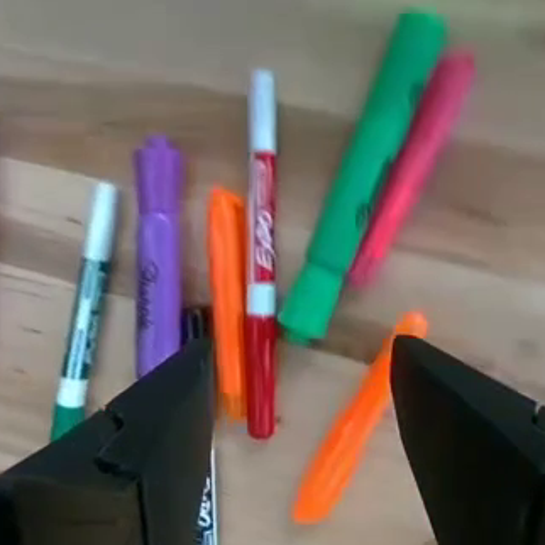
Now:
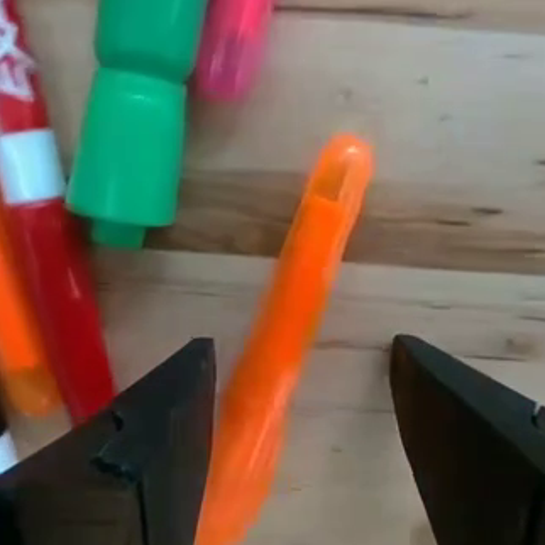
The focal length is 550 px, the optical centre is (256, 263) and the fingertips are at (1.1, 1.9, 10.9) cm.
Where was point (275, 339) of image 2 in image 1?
[364, 405]
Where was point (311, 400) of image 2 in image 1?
[378, 447]
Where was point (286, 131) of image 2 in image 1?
[387, 303]
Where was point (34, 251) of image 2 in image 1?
[255, 338]
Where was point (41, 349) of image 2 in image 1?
[244, 387]
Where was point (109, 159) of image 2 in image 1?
[302, 304]
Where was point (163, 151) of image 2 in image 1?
[327, 305]
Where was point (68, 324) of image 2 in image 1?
[261, 376]
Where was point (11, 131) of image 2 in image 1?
[257, 282]
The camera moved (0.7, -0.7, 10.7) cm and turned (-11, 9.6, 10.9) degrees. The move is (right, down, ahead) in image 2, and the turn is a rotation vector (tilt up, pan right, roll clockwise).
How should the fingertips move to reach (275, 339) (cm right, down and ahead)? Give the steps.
Match in image 1: (364, 405)
Lens distortion: small
Corrected for the turn = (364, 405) rotated by (11, -9.6, -10.9) degrees = (283, 282)
Parallax in y = 282 - 339 = -57 px
Pixels from centre = 282 - 263 = 19 px
Depth = (focal length * move down - pixels from centre * move ahead) / parallax = (550 * (-0.7) - 19 * 10.7) / (-57) = (-385 - 203.3) / (-57) = -588.3 / (-57) = 10.3 cm
Right of the camera = (x - centre x) * depth / focal length = (275 - 256) * 10.3 / 550 = 0.4 cm
Down from the camera = (y - centre y) * depth / focal length = (339 - 263) * 10.3 / 550 = 1.4 cm
From the fingertips = (right, down, depth) - fingertips = (0.4, 1.4, 10.3) - (1.1, 1.9, 10.9) = (-0.7, -0.5, -0.6) cm
Between the fingers? yes
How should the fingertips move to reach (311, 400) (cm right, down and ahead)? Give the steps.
Match in image 1: (378, 447)
Lens distortion: small
Corrected for the turn = (378, 447) rotated by (11, -9.6, -10.9) degrees = (302, 317)
Parallax in y = 317 - 400 = -83 px
Pixels from centre = 317 - 263 = 54 px
Depth = (focal length * move down - pixels from centre * move ahead) / parallax = (550 * (-0.7) - 54 * 10.7) / (-83) = (-385 - 577.8) / (-83) = -962.8 / (-83) = 11.6 cm
Right of the camera = (x - centre x) * depth / focal length = (311 - 256) * 11.6 / 550 = 1.2 cm
Down from the camera = (y - centre y) * depth / focal length = (400 - 263) * 11.6 / 550 = 2.9 cm
From the fingertips = (right, down, depth) - fingertips = (1.2, 2.9, 11.6) - (1.1, 1.9, 10.9) = (0.1, 1.0, 0.7) cm
Between the fingers? maybe
